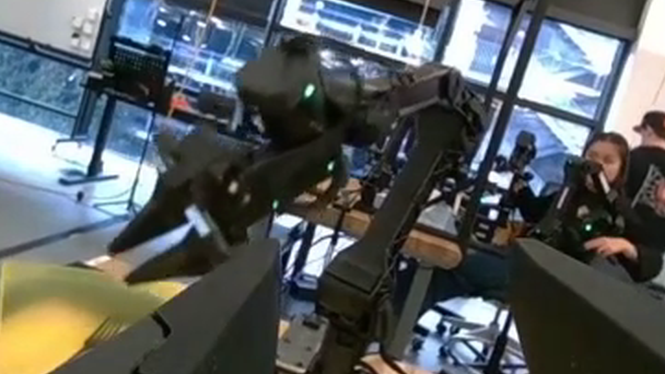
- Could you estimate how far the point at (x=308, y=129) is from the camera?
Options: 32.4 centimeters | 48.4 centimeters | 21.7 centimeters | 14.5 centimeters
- 48.4 centimeters
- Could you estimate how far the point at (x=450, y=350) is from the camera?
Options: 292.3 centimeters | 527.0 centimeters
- 292.3 centimeters
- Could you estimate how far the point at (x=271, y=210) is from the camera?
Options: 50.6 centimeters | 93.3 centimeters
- 50.6 centimeters
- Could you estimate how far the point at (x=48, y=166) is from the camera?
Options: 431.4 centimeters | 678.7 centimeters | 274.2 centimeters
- 431.4 centimeters
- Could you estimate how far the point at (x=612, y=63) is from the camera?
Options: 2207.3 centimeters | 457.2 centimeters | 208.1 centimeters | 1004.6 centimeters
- 457.2 centimeters
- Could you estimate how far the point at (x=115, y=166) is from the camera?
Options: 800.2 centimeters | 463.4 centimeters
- 463.4 centimeters
